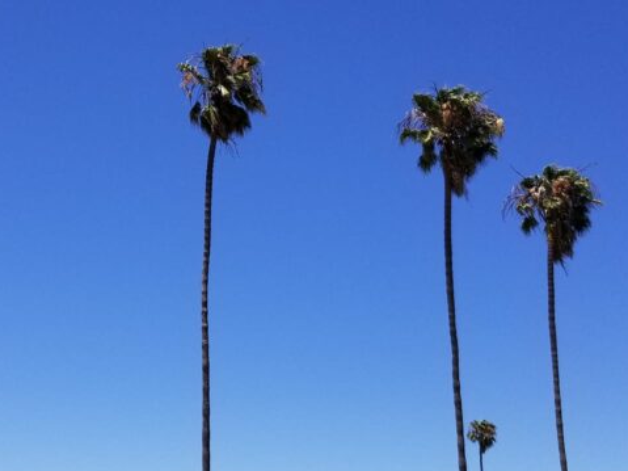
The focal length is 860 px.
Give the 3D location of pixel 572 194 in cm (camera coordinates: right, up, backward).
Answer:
(1341, 211, -4690)

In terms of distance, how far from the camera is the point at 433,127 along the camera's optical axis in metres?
40.5

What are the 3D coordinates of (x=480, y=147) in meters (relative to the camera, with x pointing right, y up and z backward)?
(7.55, 4.03, -40.79)

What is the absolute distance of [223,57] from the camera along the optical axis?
38.4 meters

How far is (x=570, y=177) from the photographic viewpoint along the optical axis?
46673 mm

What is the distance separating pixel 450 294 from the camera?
41.1 meters

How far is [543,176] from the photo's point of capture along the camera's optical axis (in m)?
47.2

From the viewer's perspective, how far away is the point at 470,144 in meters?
40.7

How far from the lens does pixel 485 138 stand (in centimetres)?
4083

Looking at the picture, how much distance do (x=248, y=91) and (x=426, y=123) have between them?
8.46m

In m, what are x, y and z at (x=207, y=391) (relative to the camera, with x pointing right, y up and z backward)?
(-4.62, -6.74, -36.65)

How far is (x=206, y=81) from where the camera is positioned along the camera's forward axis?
3844 cm

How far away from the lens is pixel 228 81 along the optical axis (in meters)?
38.5
